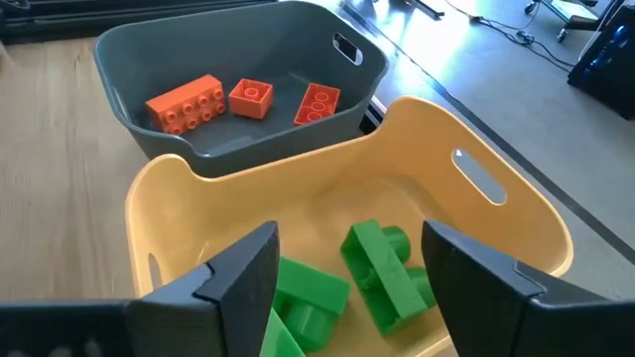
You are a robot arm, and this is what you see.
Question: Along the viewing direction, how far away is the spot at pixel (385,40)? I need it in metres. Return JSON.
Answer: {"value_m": 2.374}

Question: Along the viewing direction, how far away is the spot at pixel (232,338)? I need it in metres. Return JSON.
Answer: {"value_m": 0.067}

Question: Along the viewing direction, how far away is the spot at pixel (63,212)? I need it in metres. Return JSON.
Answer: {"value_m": 0.235}

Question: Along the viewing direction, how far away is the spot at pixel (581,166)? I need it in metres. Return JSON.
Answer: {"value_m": 1.669}

